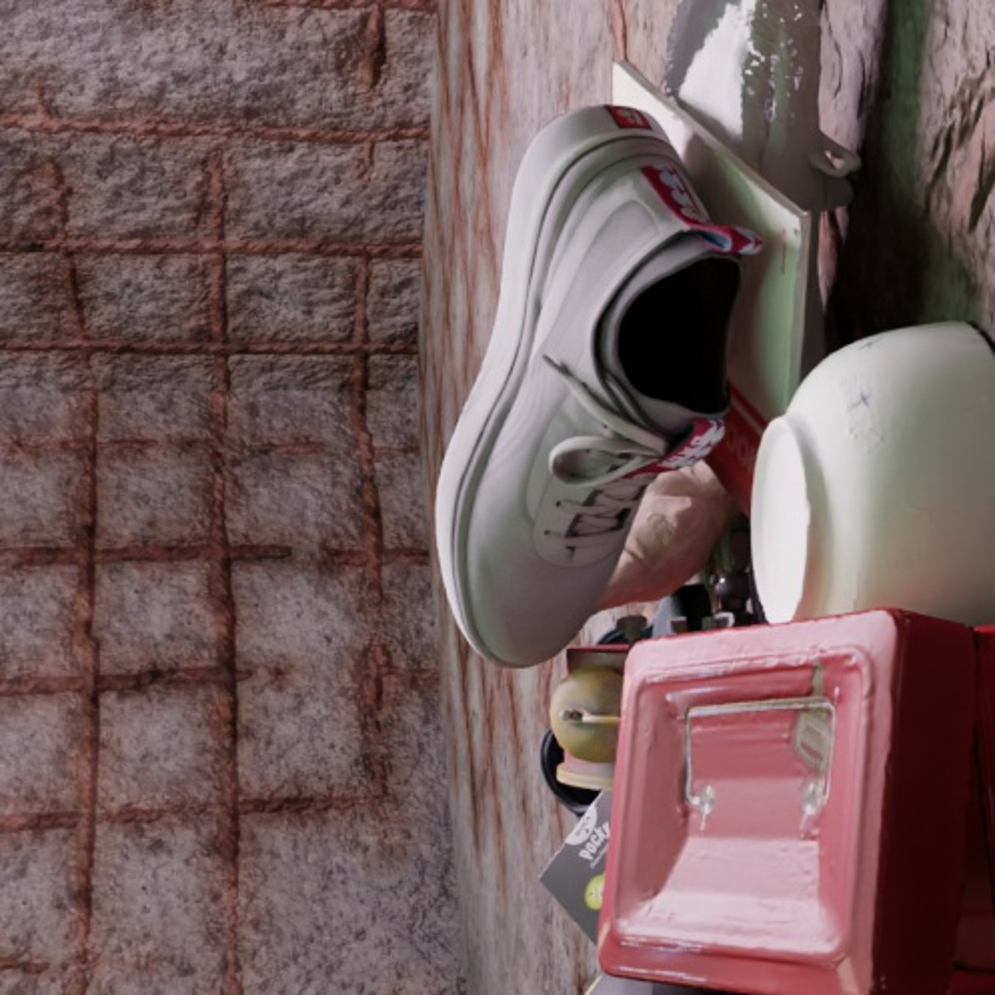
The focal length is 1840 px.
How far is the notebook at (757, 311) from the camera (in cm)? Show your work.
Edges: (624, 62), (740, 508)
Physical size across the view ~ 20.7 cm
Size in the image = sqrt((740 - 624)**2 + (508 - 62)**2) = 461 px
Distance from the camera = focal length * physical size / size in the image = 1840 * 20.7 / 461 = 82.6 cm
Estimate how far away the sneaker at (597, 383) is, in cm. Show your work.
Edges: (651, 117), (505, 667)
Physical size across the view ~ 24.9 cm
Size in the image = sqrt((651 - 505)**2 + (667 - 117)**2) = 569 px
Distance from the camera = focal length * physical size / size in the image = 1840 * 24.9 / 569 = 80.5 cm
